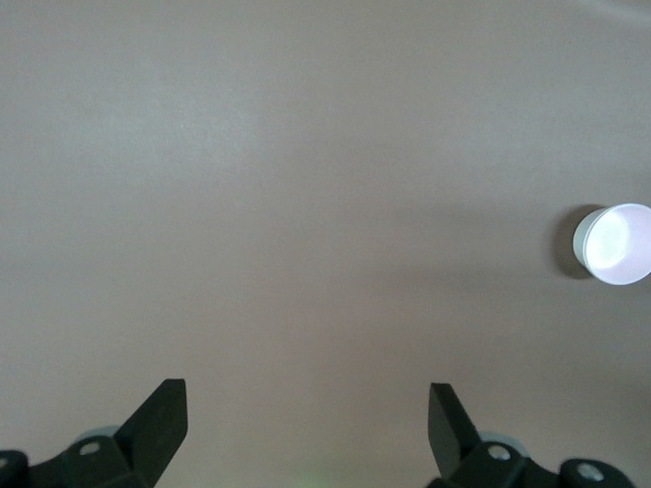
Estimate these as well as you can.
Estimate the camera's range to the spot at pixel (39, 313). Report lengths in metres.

0.639

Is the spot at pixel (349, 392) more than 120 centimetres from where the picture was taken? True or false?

false

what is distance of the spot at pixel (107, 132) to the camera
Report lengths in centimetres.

59.7

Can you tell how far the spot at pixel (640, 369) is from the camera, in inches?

26.4

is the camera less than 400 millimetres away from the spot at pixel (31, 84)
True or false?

false

